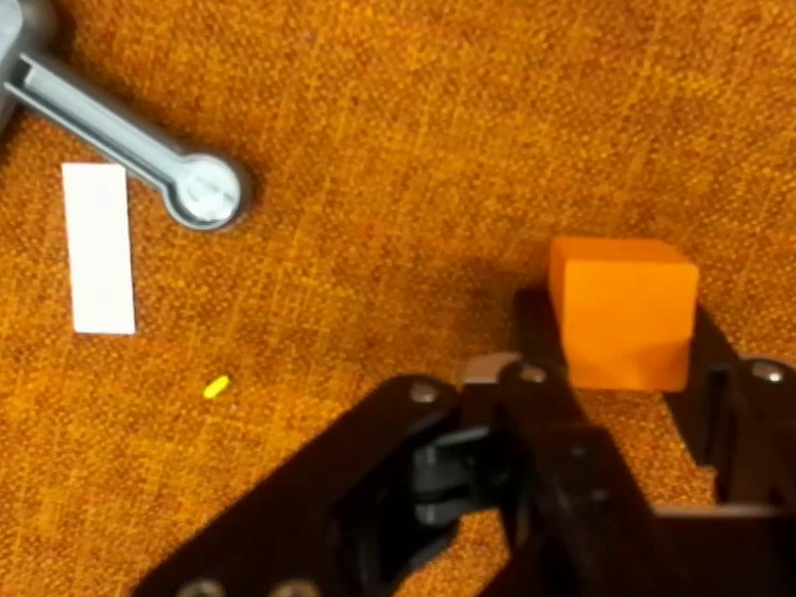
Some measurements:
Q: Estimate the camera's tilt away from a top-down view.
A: 14°
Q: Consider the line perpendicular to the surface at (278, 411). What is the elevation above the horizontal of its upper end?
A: 90°
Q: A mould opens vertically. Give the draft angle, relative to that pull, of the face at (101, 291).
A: 89°
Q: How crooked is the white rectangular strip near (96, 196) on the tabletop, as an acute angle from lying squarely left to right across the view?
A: 89°
